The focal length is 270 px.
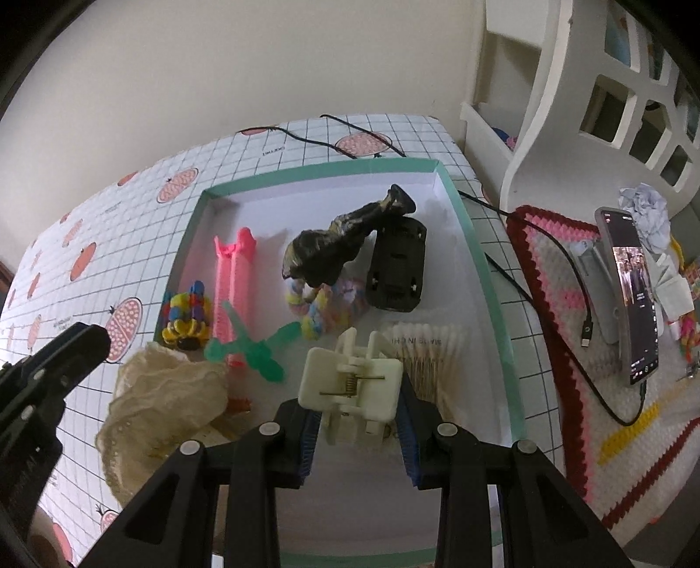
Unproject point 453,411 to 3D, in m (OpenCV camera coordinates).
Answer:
(0.050, 0.053, 0.125)

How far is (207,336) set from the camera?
160 millimetres

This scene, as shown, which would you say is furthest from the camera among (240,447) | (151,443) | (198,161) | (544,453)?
(198,161)

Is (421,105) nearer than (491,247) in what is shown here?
No

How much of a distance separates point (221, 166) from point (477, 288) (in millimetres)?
340

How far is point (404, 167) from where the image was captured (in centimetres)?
22.3

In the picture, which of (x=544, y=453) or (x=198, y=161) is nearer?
(x=544, y=453)

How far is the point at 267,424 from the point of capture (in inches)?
3.13

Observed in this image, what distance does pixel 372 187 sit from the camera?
23.6 centimetres

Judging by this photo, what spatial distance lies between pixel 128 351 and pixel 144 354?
0.093m

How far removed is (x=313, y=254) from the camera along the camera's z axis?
14.6 cm

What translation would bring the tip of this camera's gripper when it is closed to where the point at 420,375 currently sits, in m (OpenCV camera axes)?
(0.032, -0.002, 0.004)

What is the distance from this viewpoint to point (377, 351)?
11.2 cm

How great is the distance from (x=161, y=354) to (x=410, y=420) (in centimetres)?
14.9

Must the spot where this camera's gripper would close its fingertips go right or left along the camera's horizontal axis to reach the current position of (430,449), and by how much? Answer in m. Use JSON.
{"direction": "right", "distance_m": 0.022}

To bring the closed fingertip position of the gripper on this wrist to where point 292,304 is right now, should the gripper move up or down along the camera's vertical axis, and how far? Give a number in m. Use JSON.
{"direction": "up", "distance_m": 0.039}

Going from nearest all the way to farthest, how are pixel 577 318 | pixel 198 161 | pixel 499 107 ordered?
pixel 577 318 → pixel 198 161 → pixel 499 107

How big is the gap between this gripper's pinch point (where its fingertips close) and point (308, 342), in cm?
5.8

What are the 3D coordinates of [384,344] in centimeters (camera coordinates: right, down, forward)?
(1.3, 1.6, 11.9)

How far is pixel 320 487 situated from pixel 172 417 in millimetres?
94

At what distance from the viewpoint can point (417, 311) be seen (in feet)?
0.596

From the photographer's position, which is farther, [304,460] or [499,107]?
[499,107]

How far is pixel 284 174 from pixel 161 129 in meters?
0.401

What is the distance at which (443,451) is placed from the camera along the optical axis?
71 mm

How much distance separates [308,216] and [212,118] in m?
0.372

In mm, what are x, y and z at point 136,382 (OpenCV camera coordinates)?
(-109, 37, 98)

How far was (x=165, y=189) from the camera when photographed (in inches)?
11.33
